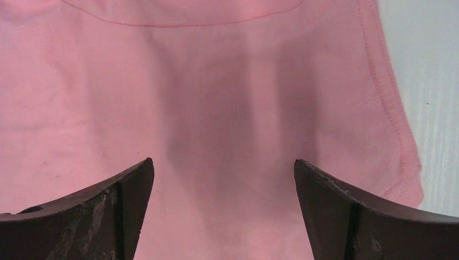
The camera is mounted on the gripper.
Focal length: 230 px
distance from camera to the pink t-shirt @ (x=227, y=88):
6 inches
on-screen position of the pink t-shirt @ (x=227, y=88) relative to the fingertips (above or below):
above
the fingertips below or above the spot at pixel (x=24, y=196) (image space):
above
